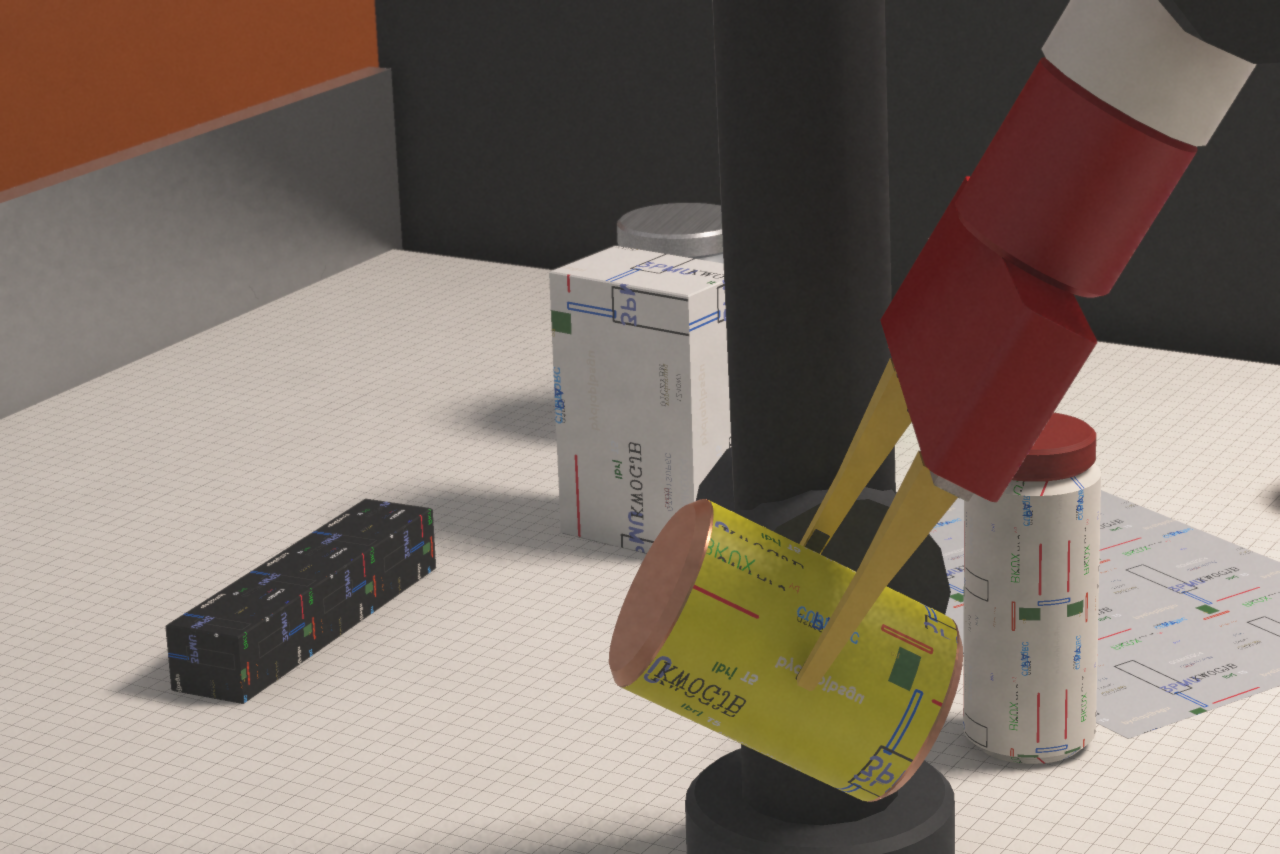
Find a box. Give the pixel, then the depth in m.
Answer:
[299, 600], 1.424 m

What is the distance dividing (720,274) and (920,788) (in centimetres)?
40.5

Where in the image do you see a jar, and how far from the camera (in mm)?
(1035, 603), 1267 mm

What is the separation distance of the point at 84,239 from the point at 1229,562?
2.549 feet

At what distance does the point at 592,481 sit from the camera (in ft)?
5.138

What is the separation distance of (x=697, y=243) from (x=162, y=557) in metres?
0.356

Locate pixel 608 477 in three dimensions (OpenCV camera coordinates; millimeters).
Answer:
(-17, 27, 1558)

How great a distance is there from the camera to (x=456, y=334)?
1.952 m

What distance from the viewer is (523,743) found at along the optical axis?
1.338 metres

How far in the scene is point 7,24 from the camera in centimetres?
504.0

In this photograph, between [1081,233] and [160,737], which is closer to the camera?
[1081,233]

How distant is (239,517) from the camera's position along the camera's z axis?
163.2 cm

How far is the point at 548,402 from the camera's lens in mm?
1808

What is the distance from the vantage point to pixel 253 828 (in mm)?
1265

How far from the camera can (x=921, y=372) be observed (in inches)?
38.91

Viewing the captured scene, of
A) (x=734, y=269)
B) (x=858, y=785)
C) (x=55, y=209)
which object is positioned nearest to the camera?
(x=858, y=785)

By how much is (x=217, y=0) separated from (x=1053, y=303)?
4112 mm

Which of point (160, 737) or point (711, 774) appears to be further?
point (160, 737)

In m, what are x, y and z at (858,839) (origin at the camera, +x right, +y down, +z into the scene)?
(0.088, 0.167, 1.161)
